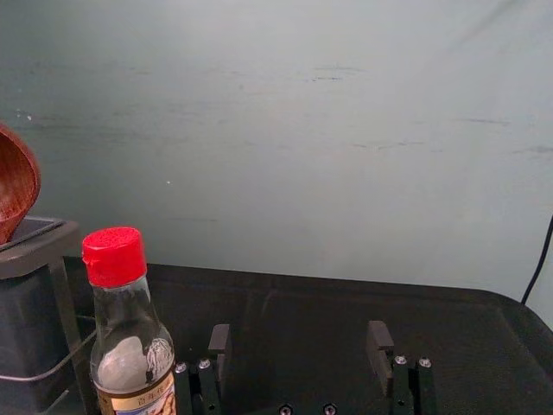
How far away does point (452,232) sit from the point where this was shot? approximately 74.5 cm
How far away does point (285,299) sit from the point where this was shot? approximately 43.1 cm
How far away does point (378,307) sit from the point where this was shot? approximately 42.1 cm
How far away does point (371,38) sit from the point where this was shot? approximately 63.5 cm
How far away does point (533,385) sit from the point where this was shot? approximately 32.0 cm
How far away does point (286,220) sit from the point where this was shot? approximately 78.6 cm
